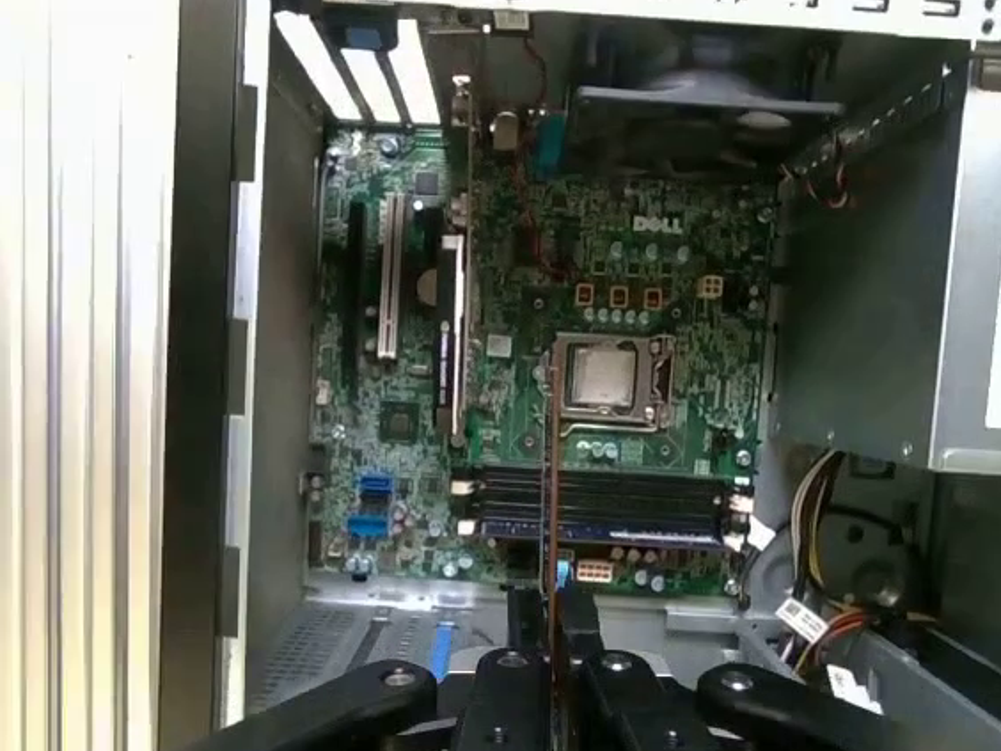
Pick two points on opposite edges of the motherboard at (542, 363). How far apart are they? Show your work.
Physical size: about 24.4 cm
Endpoints: (316, 351), (761, 376)
Size in pixels = sqrt((761 - 316)^2 + (376 - 351)^2) = 446 px
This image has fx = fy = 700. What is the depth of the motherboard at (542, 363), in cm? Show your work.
Distance from the camera = focal length * physical size / size in pixels = 700 * 24.4 / 446 = 38.3 cm
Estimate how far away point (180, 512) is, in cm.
23.2
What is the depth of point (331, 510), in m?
0.391
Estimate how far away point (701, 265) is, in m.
0.376
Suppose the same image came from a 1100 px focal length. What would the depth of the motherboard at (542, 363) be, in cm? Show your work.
Distance from the camera = focal length * physical size / size in pixels = 1100 * 24.4 / 446 = 60.2 cm
